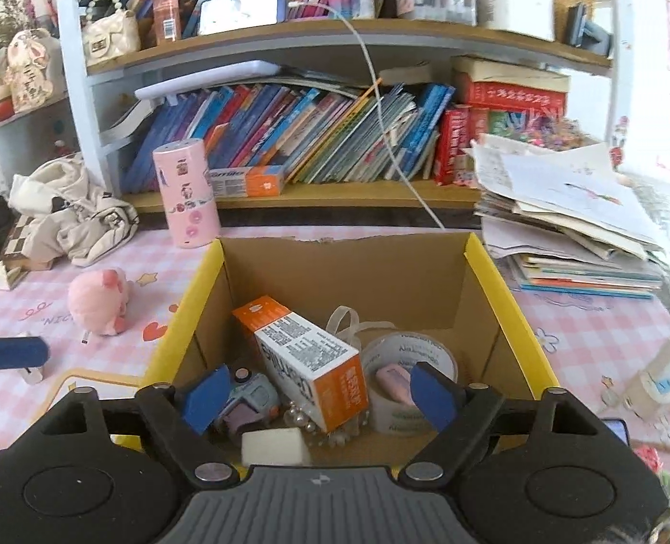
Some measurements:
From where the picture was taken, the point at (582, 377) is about 307mm away.
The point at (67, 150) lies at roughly 615mm from the camera.
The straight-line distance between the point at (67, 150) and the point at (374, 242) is 750mm.
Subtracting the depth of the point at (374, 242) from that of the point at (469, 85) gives 220mm.
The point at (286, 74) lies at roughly 554mm from the camera.
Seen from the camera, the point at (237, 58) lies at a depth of 588mm.
